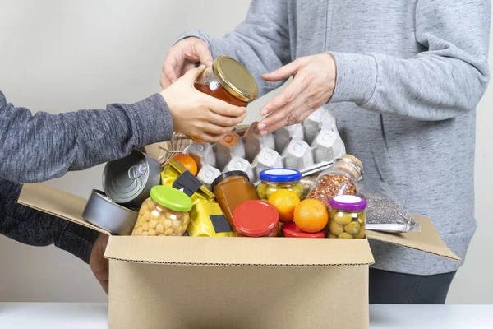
**Question:** i need the depth for the spot at pixel [335, 16]
Round it. Say it as you would aloud.
**Answer:** Six feet

**Question:** please estimate depth for the egg carton at [271, 149]
Round it. Say it as you would aloud.
**Answer:** Five feet

**Question:** depth of the jar of chickpeas at [163, 213]
Round it. Say it as you would aloud.
**Answer:** Four feet

**Question:** what depth is the yellow plastic package at [200, 200] at
Round it. Say it as you would aloud.
**Answer:** Five feet

**Question:** please estimate depth for the spot at pixel [232, 90]
Round it. Say it as you would aloud.
**Answer:** Five feet

**Question:** What is the direct line distance between the jar of chickpeas at [163, 213] and the spot at pixel [337, 243]? Round it. Say it as you would aloud.
**Answer:** One foot

**Question:** Need depth of the spot at pixel [337, 243] from the camera. Round it. Say it as you would aloud.
**Answer:** Four feet

**Question:** the depth at the spot at pixel [99, 215]? Round it. Say it as you would aloud.
**Answer:** Four feet

